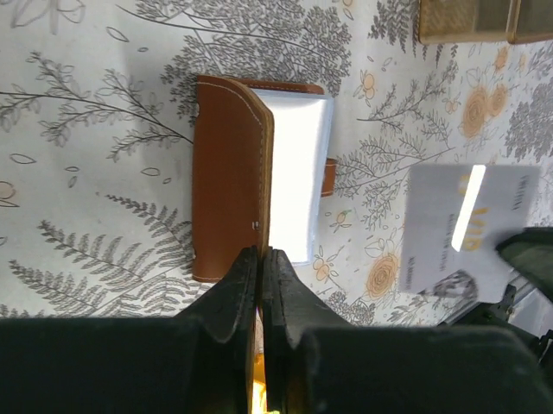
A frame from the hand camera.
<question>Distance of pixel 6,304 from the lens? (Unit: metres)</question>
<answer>0.151 m</answer>
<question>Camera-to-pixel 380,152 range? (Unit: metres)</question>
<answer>0.275 m</answer>
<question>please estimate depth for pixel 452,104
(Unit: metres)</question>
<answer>0.315 m</answer>
